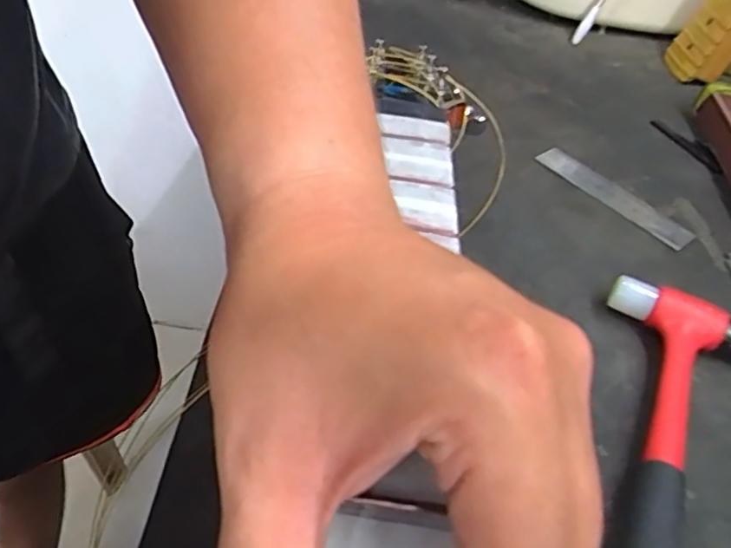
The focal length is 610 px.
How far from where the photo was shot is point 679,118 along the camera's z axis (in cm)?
54.0

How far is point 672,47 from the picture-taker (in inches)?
24.06

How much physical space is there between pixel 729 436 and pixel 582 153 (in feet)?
0.79

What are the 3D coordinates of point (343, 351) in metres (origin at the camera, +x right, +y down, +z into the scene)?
(-0.004, 0.015, 0.119)

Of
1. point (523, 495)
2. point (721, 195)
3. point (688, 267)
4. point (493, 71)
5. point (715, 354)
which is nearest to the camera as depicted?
point (523, 495)

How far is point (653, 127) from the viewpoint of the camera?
1.719 ft

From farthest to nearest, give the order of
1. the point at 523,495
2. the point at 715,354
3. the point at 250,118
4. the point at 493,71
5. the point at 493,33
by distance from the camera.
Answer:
the point at 493,33 > the point at 493,71 > the point at 715,354 > the point at 250,118 > the point at 523,495

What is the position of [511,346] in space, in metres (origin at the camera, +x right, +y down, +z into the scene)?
(0.026, 0.013, 0.111)

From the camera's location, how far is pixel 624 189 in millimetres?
455

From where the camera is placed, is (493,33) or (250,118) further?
(493,33)

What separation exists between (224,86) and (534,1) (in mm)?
563

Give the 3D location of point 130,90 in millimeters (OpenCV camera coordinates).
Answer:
(-344, -268, 878)

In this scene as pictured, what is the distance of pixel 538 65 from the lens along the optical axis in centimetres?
57.8

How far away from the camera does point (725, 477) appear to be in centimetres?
30.2

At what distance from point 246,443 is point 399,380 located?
0.125ft

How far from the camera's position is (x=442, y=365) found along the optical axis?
111 mm

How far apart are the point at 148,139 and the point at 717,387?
0.82 m

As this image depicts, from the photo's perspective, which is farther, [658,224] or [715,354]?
[658,224]

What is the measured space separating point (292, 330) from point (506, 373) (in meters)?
0.04

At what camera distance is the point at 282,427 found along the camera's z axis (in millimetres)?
125

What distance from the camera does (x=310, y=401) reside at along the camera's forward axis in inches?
4.83

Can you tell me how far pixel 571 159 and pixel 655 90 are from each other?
169 millimetres

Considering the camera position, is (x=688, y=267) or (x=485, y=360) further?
(x=688, y=267)
